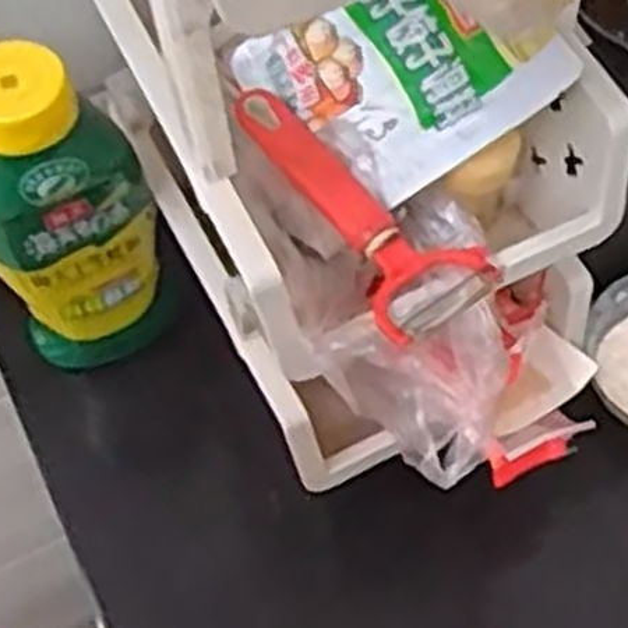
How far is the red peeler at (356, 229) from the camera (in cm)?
55.8
